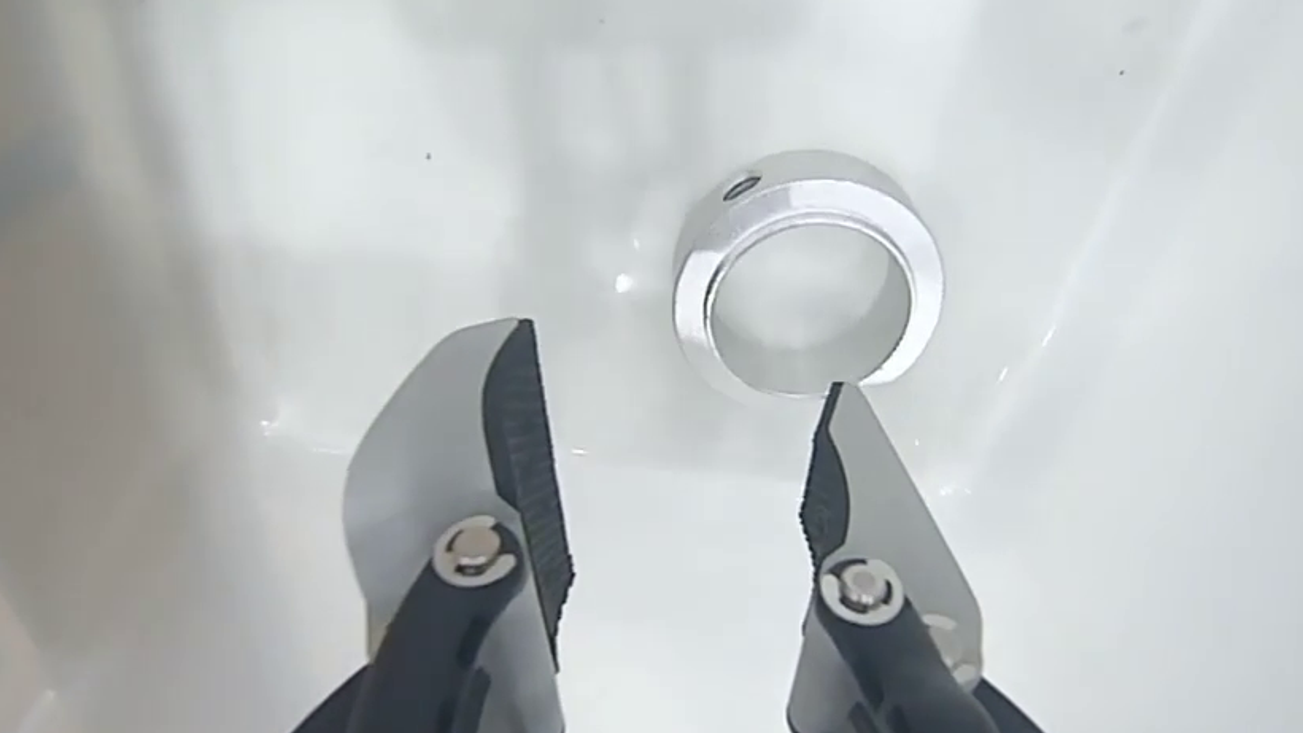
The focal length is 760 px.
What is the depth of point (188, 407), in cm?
15.8
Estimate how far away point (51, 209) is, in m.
0.124
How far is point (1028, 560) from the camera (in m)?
0.195
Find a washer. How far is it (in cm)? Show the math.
Pixel: (785, 193)
Edge pixels: (674, 274), (943, 274)
Span in the image = 943 - 674 = 269 px
True span: about 4.8 cm
Depth = focal length * true span / span in the image = 760 * 4.8 / 269 = 13.6 cm
